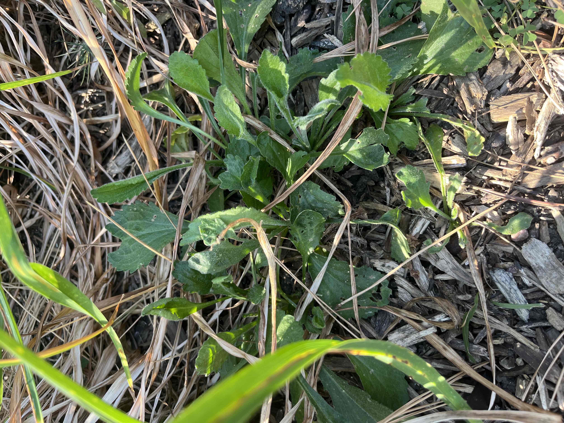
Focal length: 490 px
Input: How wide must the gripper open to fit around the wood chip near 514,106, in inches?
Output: 0.7
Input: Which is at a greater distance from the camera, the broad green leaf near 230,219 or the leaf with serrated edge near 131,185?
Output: leaf with serrated edge
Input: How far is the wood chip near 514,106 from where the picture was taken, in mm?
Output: 318
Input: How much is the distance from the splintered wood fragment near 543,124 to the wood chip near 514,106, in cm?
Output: 2.2
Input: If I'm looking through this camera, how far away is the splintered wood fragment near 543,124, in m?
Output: 0.310
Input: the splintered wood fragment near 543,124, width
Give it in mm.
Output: 13
